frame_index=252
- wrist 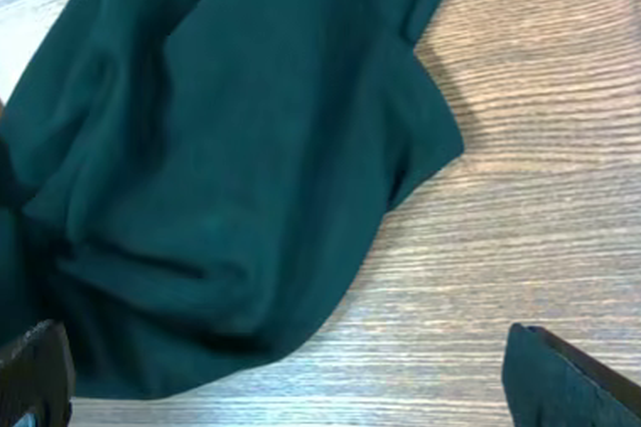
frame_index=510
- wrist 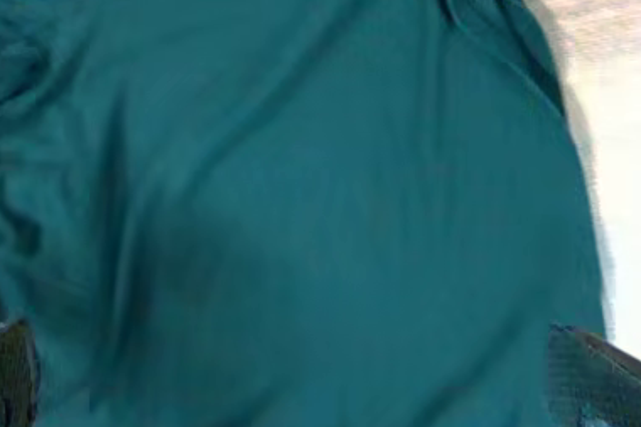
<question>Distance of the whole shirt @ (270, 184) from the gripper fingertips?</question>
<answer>That's about 0.309m.</answer>
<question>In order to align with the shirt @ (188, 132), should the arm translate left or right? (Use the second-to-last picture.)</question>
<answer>Confirmed: left.</answer>
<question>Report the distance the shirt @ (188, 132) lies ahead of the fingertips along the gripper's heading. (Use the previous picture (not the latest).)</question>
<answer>Around 0.175m forward.</answer>
